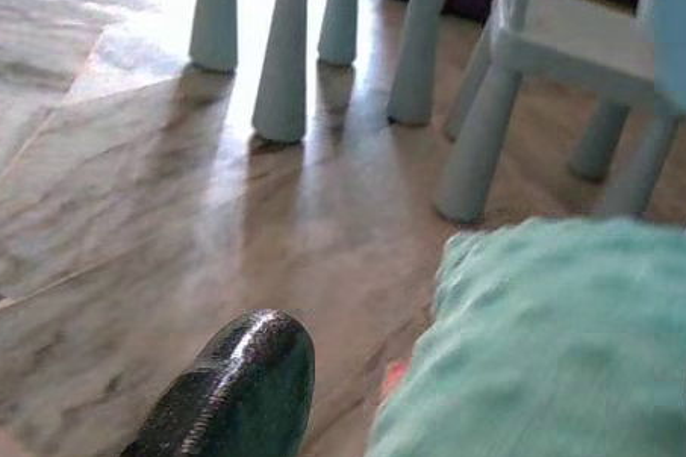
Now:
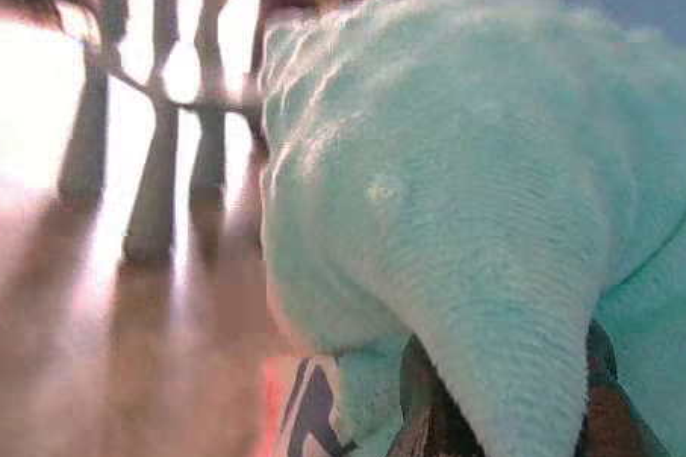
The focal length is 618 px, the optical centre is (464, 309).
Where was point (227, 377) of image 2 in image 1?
[355, 276]
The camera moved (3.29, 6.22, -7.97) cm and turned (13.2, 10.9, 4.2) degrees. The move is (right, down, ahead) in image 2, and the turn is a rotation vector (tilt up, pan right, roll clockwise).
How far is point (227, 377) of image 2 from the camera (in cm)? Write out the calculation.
Same point in image 1: (355, 276)
Lens distortion: small
With the camera's turn undone = (355, 276) rotated by (-13.2, -10.9, -4.2) degrees = (228, 435)
Disparity in y = 435 − 377 = 58 px
Pixels from centre = 435 − 309 = 126 px
Depth = (focal length × move down − pixels from centre × move ahead) ÷ disparity = (618 × 6.22 − 126 × (-7.97)) ÷ 58 = (3843.96 − (-1004.22)) ÷ 58 = 4848.18 ÷ 58 = 83.6 cm
